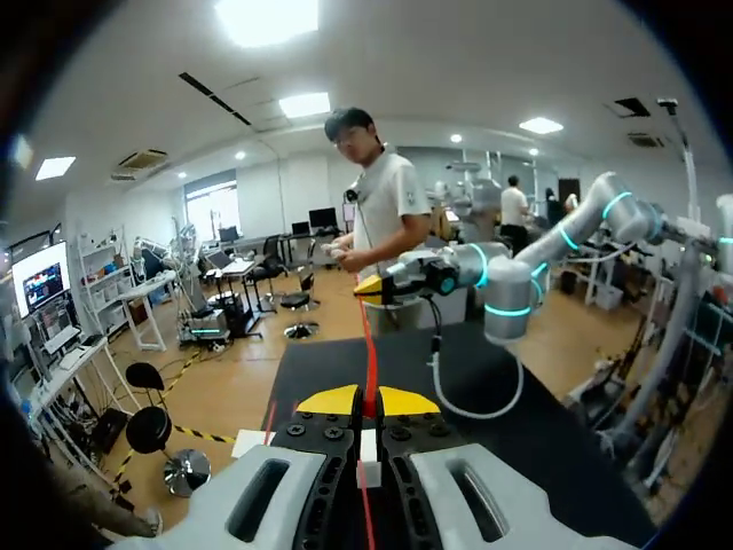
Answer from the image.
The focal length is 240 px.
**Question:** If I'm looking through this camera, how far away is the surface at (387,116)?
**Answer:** That's 313.1 centimetres.

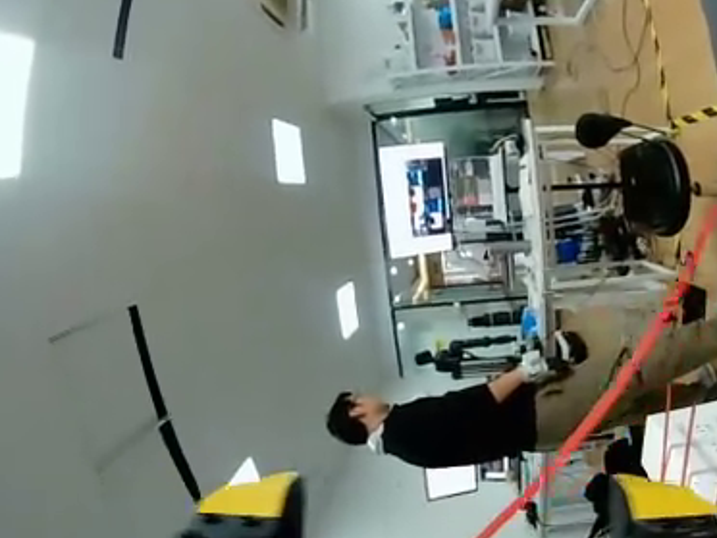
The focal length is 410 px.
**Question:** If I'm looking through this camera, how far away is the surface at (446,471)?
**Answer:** That's 239.1 centimetres.

